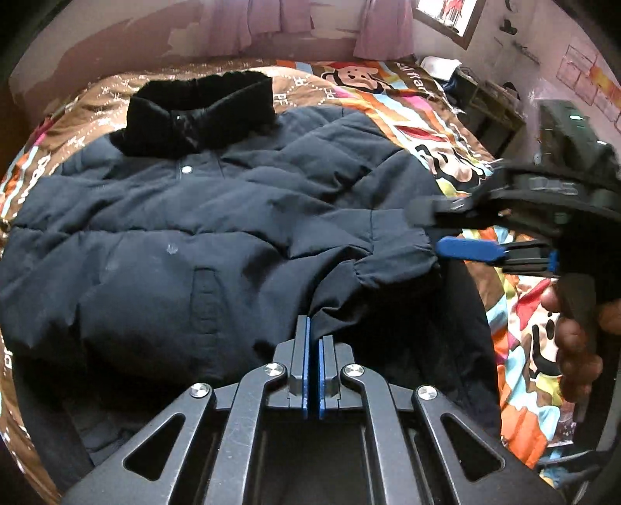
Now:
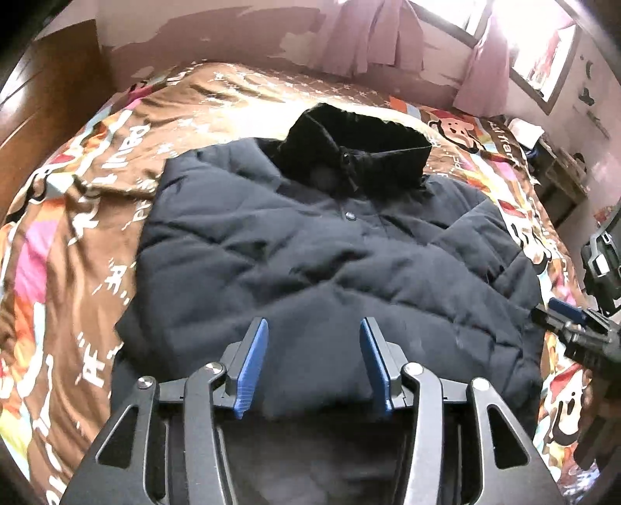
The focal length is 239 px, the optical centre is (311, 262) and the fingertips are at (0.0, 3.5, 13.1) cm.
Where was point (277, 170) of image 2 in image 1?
[117, 154]
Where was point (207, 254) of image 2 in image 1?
[33, 241]
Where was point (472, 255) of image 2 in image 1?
[312, 162]
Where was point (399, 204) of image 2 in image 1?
[240, 143]
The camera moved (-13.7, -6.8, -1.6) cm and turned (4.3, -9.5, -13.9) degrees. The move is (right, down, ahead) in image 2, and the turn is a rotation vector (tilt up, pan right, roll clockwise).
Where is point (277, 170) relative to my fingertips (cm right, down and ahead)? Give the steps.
In image 1: (117, 154)
Lens distortion: too large to triangulate
Depth by eye ~ 27.8 cm
Right of the camera ~ -4.3 cm
Down from the camera ~ -11.3 cm
From the fingertips = (right, down, depth) - fingertips = (-4.3, -11.3, 27.8) - (0.0, 3.5, 13.1) = (-4.3, -14.8, 14.7) cm
Between the fingers? no
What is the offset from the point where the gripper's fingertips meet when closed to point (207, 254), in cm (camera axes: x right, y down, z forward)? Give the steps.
In image 1: (33, 241)
Lens distortion: too large to triangulate
Depth by eye ~ 16.3 cm
Right of the camera ~ -7.6 cm
Down from the camera ~ -0.6 cm
From the fingertips = (right, down, depth) - fingertips = (-7.6, -0.6, 16.3) - (0.0, 3.5, 13.1) = (-7.6, -4.1, 3.2) cm
Between the fingers? no
